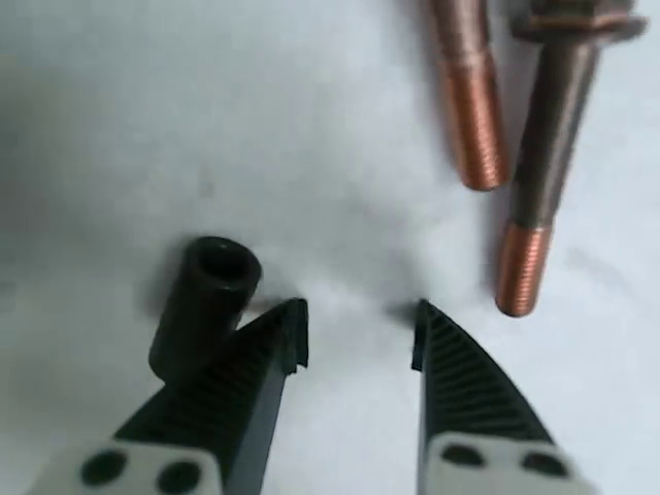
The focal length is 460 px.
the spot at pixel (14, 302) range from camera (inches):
4.6
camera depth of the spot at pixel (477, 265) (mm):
111
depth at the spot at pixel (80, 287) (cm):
11.4
